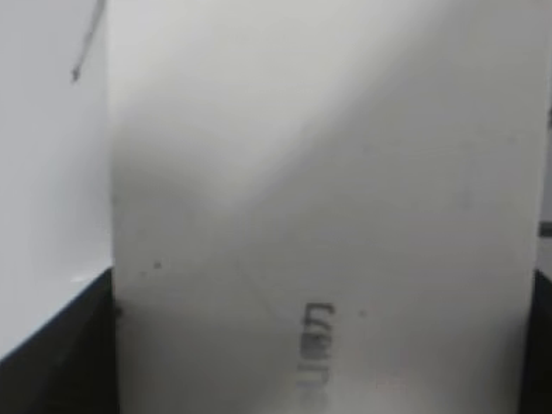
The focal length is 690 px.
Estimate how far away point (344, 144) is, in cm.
9.3
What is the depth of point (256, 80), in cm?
9.2
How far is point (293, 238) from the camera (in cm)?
9.5
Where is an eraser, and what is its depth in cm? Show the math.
Position in the image: (333, 134)
Endpoints: (113, 212), (538, 212)
Apparent size = 538 − 113 = 425 px
Physical size ≈ 5.8 cm
Distance = focal length × physical size / apparent size = 690 × 5.8 / 425 = 9.4 cm
